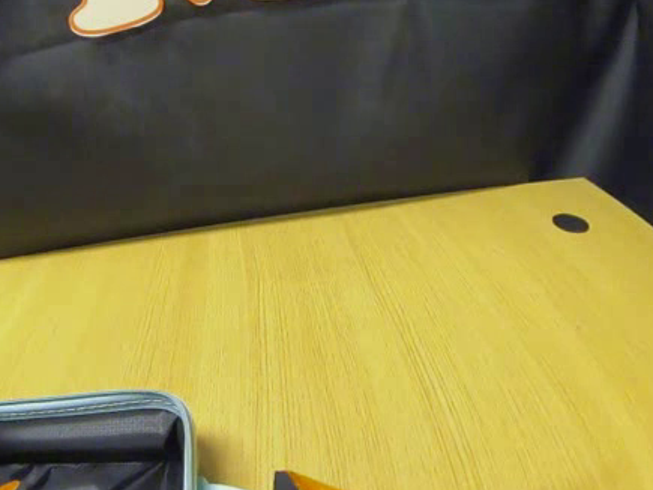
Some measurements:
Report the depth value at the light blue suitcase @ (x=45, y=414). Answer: Approx. 11.6 in
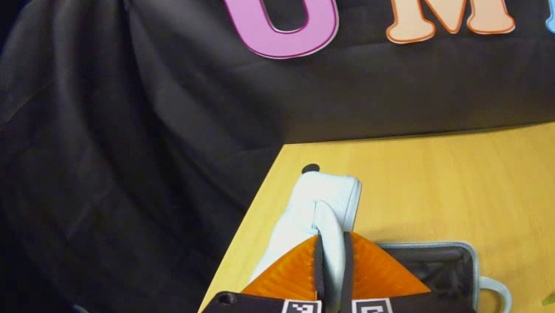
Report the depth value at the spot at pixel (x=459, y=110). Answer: Approx. 20.0 in
